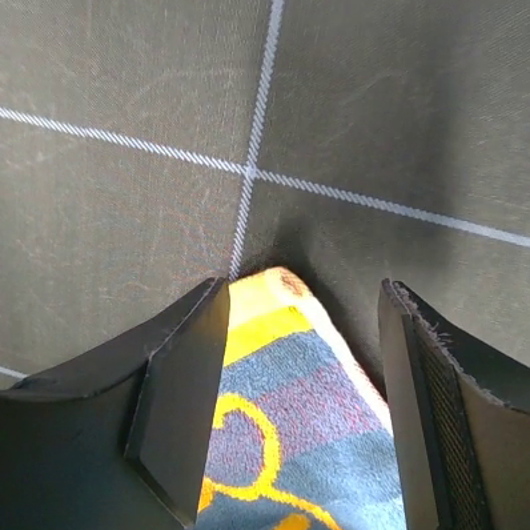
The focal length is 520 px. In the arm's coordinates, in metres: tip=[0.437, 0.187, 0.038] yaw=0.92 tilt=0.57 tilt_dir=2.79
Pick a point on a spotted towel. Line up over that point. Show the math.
Spotted towel: pixel (301, 468)
Where the gripper would land: (313, 264)
Error right in the picture ≈ -0.004 m
Error up in the picture ≈ -0.087 m
Picture right, in the arm's axes = (cos(yaw), sin(yaw)) = (cos(0.92), sin(0.92)) = (0.606, 0.796)
Picture up, in the arm's axes = (-sin(yaw), cos(yaw)) = (-0.796, 0.606)
Move = error right × picture right + error up × picture up = -0.004 × (0.606, 0.796) + (-0.087) × (-0.796, 0.606) = (0.067, -0.056) m
New position = tip + move = (0.437, 0.187) + (0.067, -0.056) = (0.504, 0.131) m
Distance to move = √(0.067² + (-0.056)²) = 0.087 m
Already lined up (within 0.02 m)? 0.087 ≥ 0.02, so no
